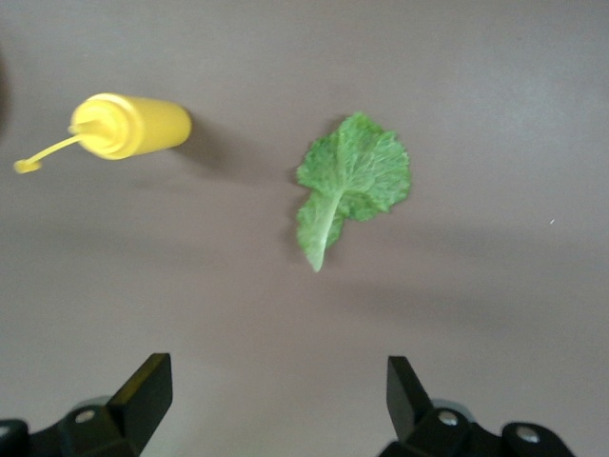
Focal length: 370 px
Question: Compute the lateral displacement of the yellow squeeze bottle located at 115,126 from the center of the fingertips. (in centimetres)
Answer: left by 12.4 centimetres

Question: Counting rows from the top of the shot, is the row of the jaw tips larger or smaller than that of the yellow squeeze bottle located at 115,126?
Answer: larger

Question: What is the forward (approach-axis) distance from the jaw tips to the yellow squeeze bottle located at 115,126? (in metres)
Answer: roughly 0.112 metres

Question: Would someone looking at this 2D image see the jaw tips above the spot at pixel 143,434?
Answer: yes

